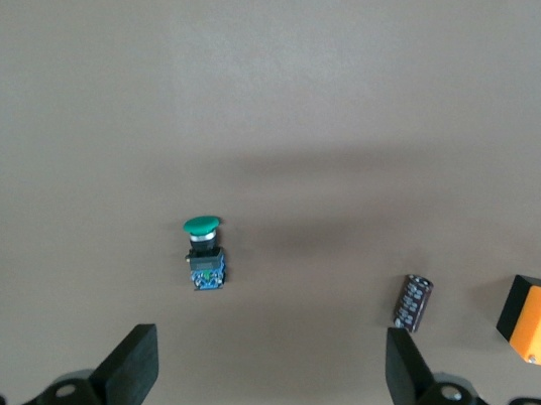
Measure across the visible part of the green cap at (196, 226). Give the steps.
Physical size: about 3.8 cm
Endpoints: (183, 228), (219, 223)
Size in the image = sqrt((219 - 183)^2 + (228 - 223)^2) = 36 px
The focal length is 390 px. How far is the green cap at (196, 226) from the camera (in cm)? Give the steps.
Distance from the camera = focal length * physical size / size in the image = 390 * 3.8 / 36 = 41.2 cm
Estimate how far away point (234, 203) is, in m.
0.443
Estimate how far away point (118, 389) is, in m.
0.117
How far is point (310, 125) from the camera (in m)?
0.424
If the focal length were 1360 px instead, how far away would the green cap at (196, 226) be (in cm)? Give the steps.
Distance from the camera = focal length * physical size / size in the image = 1360 * 3.8 / 36 = 143.6 cm
